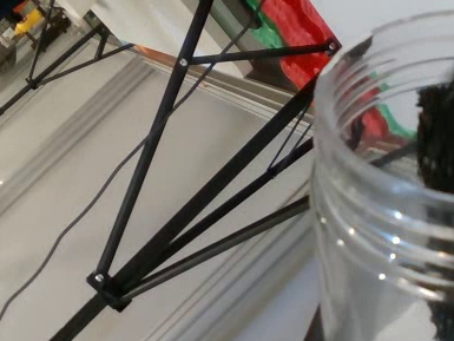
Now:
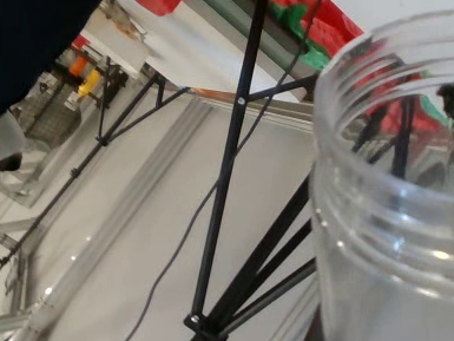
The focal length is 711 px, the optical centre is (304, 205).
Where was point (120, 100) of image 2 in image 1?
[58, 46]
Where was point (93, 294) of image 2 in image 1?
out of view
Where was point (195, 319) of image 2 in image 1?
[99, 277]
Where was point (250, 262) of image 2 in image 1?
[166, 227]
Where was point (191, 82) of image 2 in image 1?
[136, 38]
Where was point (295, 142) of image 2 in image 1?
[232, 118]
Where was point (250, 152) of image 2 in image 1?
[183, 118]
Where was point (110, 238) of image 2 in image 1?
[24, 185]
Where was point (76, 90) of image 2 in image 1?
[13, 26]
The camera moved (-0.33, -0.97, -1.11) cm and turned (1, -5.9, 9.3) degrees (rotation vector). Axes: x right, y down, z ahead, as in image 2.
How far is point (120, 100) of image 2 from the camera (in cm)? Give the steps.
In image 1: (58, 46)
Lens distortion: small
Without the rotation = (58, 46) rotated by (-1, 5.9, -9.3) degrees = (117, 98)
Disparity in x = 117 - 120 = -3 px, too small to triangulate
Depth by eye ~ 367.3 cm
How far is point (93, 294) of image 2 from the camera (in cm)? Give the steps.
In image 1: out of view, so can't triangulate
Depth by eye ~ 265.4 cm
